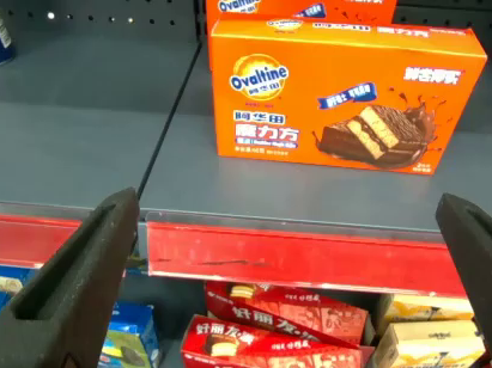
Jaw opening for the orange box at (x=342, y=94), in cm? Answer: 9.8
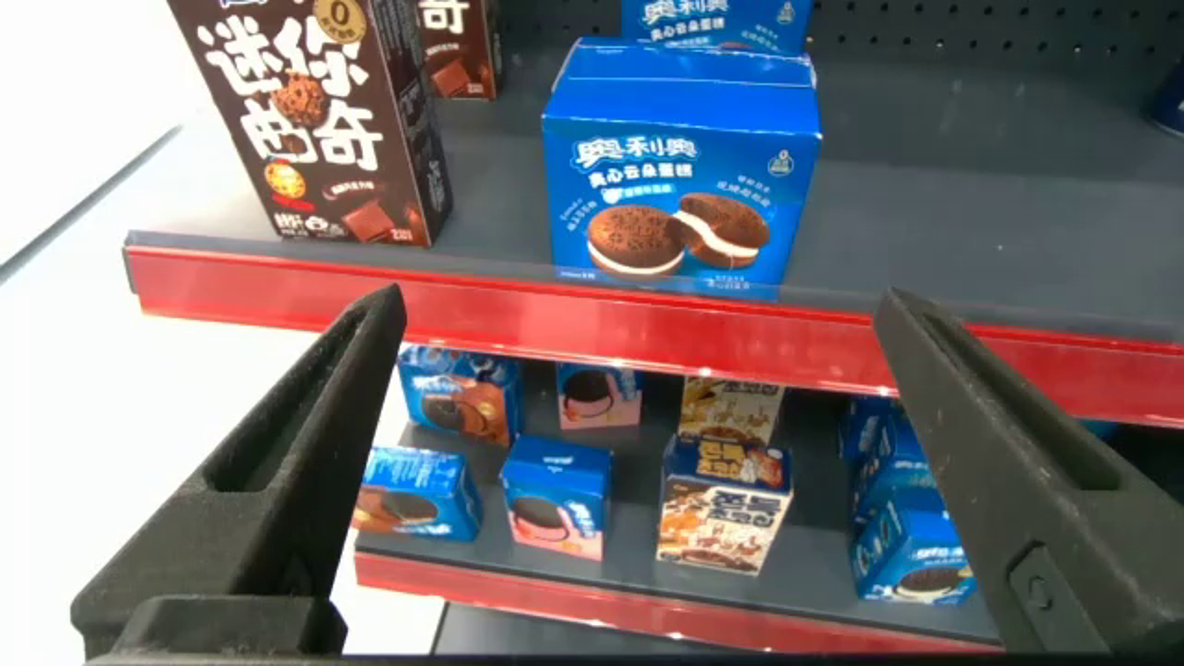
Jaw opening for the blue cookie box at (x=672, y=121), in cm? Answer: 11.0
